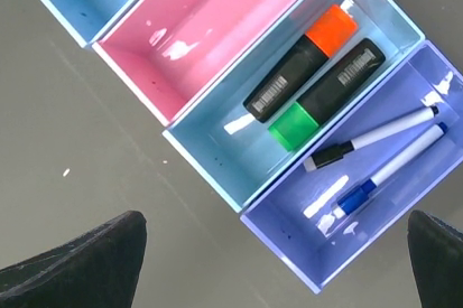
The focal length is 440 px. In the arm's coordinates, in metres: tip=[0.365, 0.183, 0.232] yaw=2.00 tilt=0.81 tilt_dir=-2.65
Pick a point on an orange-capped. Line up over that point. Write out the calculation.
Orange-capped: at (335, 27)
Spot straight below the gripper: (290, 177)
Gap right in the picture ≈ 0.031 m
Gap up in the picture ≈ 0.109 m
Picture right, in the arm's axes = (cos(yaw), sin(yaw)) = (cos(2.00), sin(2.00)) = (-0.416, 0.909)
Picture up, in the arm's axes = (-sin(yaw), cos(yaw)) = (-0.909, -0.416)
Move = gap right × picture right + gap up × picture up = 0.031 × (-0.416, 0.909) + 0.109 × (-0.909, -0.416) = (-0.112, -0.017) m
New position = tip + move = (0.365, 0.183) + (-0.112, -0.017) = (0.253, 0.166) m
Distance to move = √((-0.112)² + (-0.017)²) = 0.113 m
Lined up before moving (within 0.02 m)? 0.113 ≥ 0.02, so no
